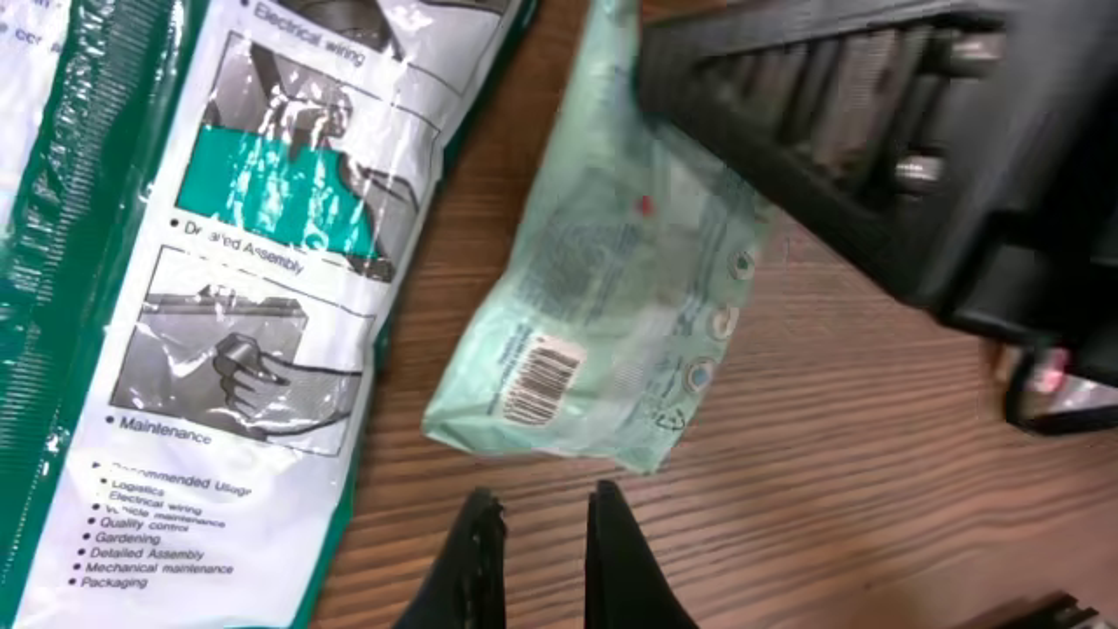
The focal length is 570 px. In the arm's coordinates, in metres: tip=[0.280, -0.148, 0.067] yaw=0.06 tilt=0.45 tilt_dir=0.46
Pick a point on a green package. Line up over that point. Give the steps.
Green package: pixel (587, 357)
Where the gripper would land: (457, 376)
Gap right in the picture ≈ 0.035 m
Gap up in the picture ≈ 0.003 m
Picture right, in the arm's axes = (cos(yaw), sin(yaw)) = (cos(0.06), sin(0.06)) = (0.998, 0.060)
Picture up, in the arm's axes = (-sin(yaw), cos(yaw)) = (-0.060, 0.998)
Move = gap right × picture right + gap up × picture up = 0.035 × (0.998, 0.060) + 0.003 × (-0.060, 0.998) = (0.035, 0.005) m
New position = tip + move = (0.280, -0.148) + (0.035, 0.005) = (0.315, -0.143) m
Length of the move = √(0.035² + 0.005²) = 0.035 m
Already lined up (within 0.02 m)? 0.035 ≥ 0.02, so no
